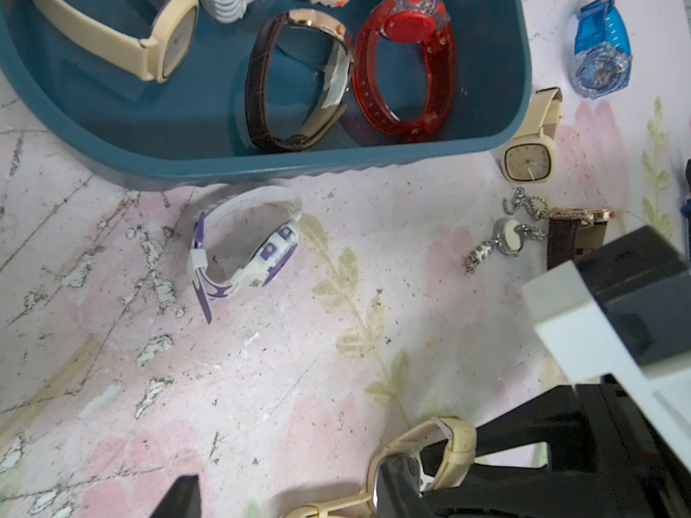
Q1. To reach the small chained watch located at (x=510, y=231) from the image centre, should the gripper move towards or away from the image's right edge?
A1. towards

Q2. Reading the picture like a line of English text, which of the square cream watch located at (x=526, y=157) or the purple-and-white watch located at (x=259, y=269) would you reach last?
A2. the square cream watch

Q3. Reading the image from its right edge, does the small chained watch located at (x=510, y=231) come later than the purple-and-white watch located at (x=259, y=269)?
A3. no

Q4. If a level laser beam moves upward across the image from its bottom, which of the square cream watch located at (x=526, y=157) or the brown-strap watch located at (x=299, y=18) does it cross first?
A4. the square cream watch

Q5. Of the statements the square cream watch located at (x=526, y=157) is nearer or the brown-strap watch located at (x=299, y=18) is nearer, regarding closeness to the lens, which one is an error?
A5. the square cream watch is nearer

